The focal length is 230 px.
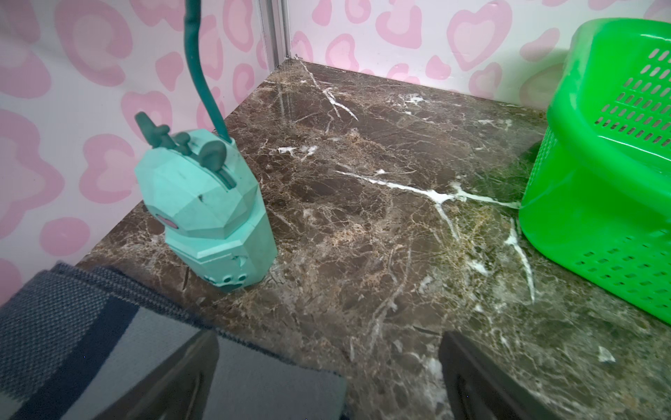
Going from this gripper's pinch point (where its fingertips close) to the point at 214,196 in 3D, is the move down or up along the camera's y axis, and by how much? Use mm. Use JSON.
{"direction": "up", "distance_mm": 56}

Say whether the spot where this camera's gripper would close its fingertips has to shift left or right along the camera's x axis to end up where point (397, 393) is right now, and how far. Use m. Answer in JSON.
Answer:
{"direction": "right", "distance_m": 0.040}

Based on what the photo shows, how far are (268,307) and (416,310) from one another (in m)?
0.10

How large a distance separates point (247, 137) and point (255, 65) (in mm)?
185

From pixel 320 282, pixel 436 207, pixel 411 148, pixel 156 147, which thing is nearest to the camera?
pixel 156 147

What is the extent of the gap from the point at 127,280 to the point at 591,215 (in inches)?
11.81

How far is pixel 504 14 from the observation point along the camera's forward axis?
284 millimetres

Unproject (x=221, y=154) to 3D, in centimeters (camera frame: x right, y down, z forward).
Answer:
(-5.0, -2.3, 10.8)

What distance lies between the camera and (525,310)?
0.537ft

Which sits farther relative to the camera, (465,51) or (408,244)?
(465,51)

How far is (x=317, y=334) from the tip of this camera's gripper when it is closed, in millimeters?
65

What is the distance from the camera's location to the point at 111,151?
0.777 feet

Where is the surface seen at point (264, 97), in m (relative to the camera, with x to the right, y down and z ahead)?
(-0.091, -0.145, 0.327)

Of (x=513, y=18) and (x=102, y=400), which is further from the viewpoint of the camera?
(x=513, y=18)

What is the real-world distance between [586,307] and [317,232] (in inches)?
7.89

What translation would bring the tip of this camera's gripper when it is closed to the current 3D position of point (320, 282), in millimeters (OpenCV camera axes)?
(-7, 0, 79)

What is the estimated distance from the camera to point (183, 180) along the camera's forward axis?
0.11m

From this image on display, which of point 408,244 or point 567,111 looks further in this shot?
point 408,244

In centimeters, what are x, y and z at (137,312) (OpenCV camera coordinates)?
(-11.7, 5.9, 14.3)

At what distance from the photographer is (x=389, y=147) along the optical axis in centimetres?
26.5

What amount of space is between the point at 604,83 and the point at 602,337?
0.23m

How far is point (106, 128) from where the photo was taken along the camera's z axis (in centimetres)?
23.1

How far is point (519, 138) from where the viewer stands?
10.86 inches

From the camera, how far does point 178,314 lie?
0.15 metres

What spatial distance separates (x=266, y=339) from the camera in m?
0.15

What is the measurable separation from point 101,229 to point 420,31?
0.44m

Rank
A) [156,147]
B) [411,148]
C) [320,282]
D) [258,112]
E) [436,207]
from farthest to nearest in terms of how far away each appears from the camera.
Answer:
[258,112], [411,148], [436,207], [320,282], [156,147]
